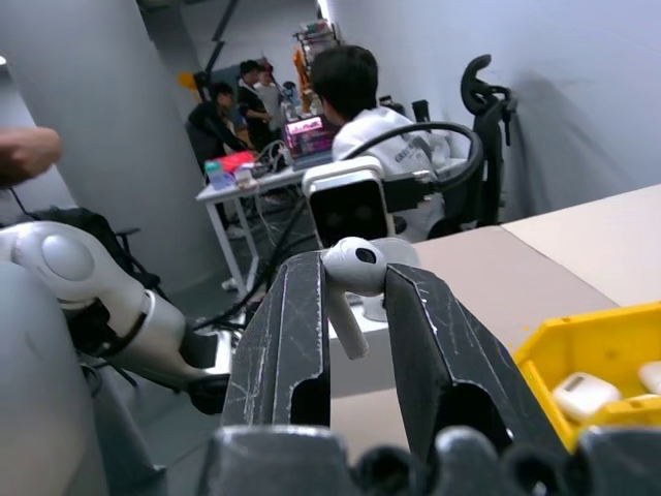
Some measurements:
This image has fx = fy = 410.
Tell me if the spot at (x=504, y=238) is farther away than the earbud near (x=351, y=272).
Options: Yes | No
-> Yes
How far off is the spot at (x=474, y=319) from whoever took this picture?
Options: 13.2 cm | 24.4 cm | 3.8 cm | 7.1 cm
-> 7.1 cm
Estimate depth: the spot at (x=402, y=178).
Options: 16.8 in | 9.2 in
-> 9.2 in
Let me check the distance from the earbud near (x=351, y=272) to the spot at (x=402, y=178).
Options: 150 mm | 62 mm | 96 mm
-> 150 mm
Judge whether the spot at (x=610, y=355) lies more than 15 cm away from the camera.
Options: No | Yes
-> Yes
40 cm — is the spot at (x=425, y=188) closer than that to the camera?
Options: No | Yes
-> Yes
